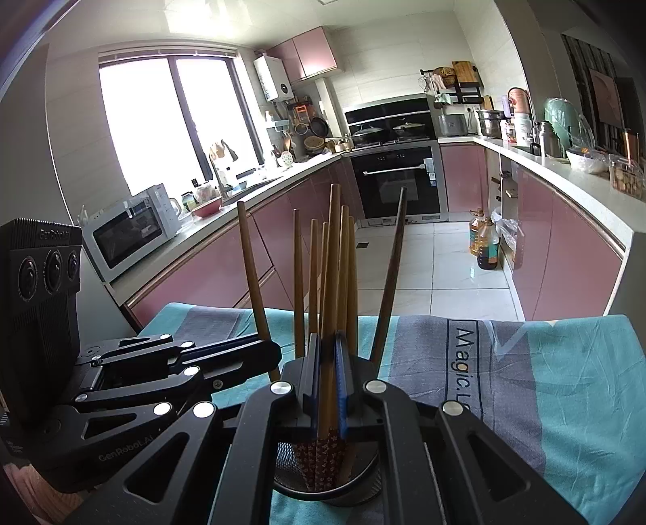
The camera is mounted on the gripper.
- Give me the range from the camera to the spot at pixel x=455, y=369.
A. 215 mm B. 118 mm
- A. 215 mm
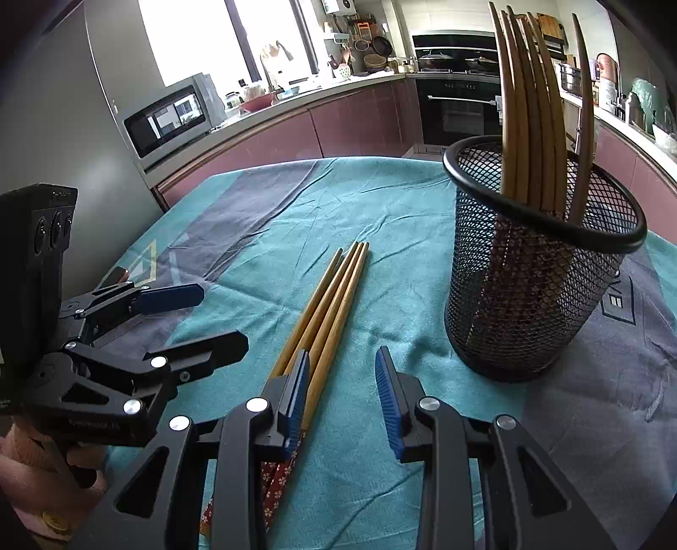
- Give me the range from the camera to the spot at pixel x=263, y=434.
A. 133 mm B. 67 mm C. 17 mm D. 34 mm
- B. 67 mm
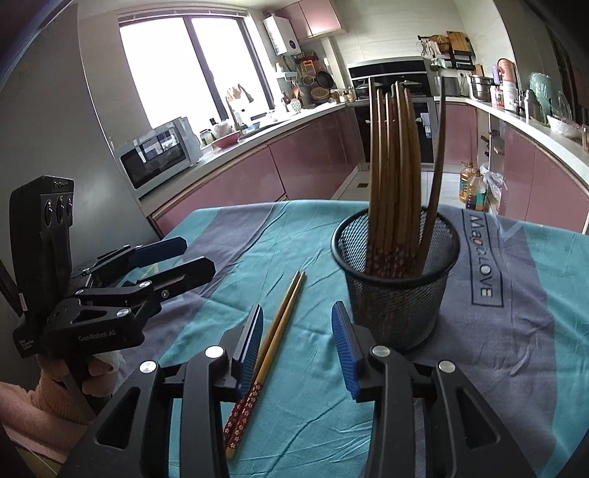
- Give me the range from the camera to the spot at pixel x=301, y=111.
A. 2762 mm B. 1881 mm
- B. 1881 mm
